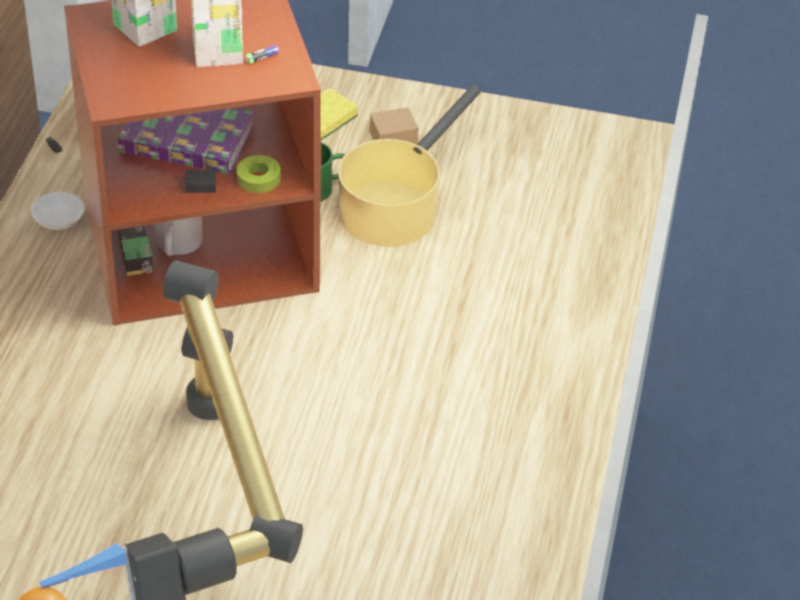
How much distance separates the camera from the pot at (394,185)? 3.32 meters
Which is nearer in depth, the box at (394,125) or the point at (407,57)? the box at (394,125)
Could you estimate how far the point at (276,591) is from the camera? 2.70 meters
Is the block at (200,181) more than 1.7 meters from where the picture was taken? yes
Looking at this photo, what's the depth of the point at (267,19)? 2.96 meters
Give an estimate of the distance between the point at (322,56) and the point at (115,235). 1.73 meters
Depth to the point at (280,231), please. 3.22 meters
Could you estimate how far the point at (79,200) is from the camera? 3.24 meters
